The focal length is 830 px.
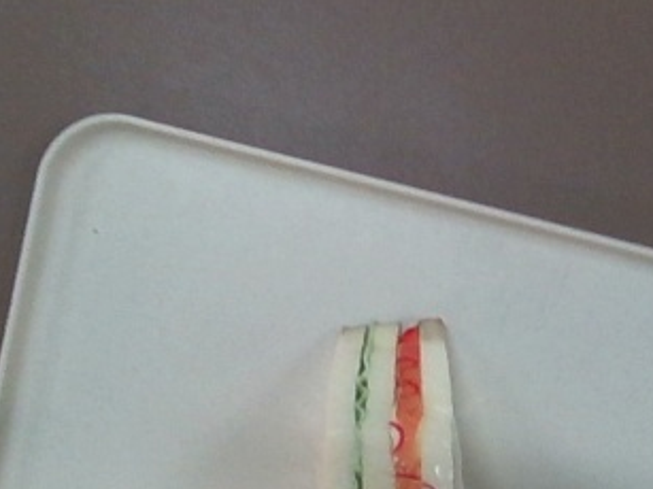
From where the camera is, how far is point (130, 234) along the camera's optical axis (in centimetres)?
37.7

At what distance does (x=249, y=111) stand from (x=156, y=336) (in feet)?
0.354

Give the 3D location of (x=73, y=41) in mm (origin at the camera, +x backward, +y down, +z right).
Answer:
(-385, -87, -109)

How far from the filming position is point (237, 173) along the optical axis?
0.374m

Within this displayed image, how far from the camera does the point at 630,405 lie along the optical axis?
1.151ft

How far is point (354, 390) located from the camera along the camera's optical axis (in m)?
0.341

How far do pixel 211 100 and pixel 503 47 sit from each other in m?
0.129

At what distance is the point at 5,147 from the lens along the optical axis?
0.386 metres

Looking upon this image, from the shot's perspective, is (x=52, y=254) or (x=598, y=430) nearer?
(x=598, y=430)

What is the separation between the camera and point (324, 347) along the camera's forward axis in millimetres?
367

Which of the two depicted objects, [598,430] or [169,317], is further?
[169,317]

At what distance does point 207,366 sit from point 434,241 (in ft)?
0.380

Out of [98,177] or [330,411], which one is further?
[98,177]

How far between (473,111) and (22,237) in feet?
0.679

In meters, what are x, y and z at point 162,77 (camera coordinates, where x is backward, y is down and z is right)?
(-0.380, -0.071, -0.070)

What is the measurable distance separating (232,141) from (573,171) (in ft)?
0.492

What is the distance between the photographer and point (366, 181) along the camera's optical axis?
1.200 ft

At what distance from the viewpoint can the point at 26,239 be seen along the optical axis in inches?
14.95

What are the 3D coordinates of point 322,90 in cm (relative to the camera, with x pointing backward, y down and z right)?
(-37.3, -6.6, -0.1)

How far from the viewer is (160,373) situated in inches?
14.72

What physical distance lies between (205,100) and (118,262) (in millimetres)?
81
